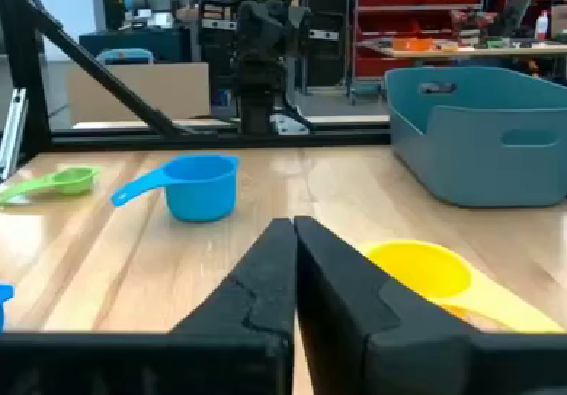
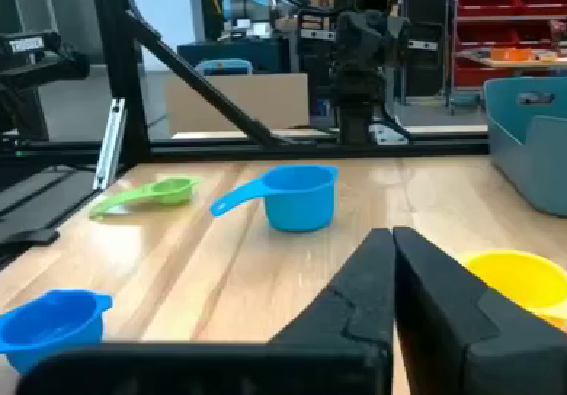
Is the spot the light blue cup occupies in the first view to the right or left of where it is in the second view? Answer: Left.
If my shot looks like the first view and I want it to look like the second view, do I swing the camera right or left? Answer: Left.
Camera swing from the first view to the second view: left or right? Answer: Left.
